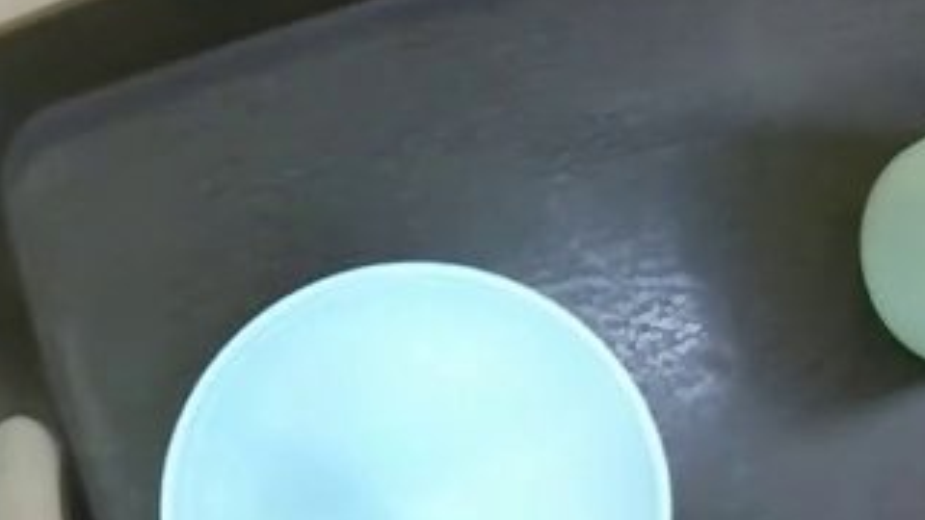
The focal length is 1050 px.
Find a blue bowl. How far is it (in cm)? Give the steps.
Pixel: (414, 509)
Edge pixels: (160, 514), (672, 514)
Size in the image = 672 - 160 = 512 px
Real size ≈ 12.0 cm
Distance = focal length × real size / size in the image = 1050 × 12.0 / 512 = 24.6 cm
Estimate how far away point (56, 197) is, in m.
0.279
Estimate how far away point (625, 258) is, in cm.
28.1
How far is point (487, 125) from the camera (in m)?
0.281
